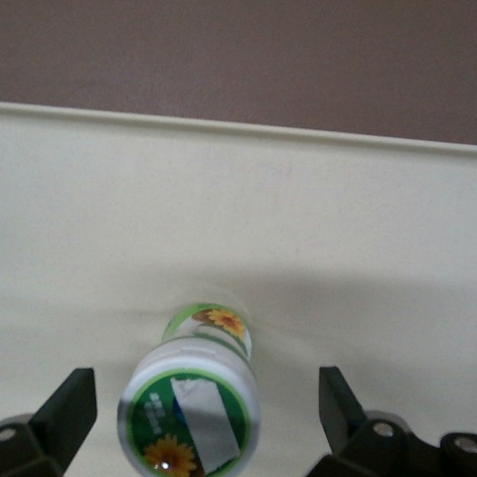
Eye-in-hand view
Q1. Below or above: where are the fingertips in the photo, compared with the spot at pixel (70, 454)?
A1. above

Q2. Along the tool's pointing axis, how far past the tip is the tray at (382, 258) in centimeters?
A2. 6.9

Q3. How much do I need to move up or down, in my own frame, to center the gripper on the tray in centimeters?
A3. up 3.3

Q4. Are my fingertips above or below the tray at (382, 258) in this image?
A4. below

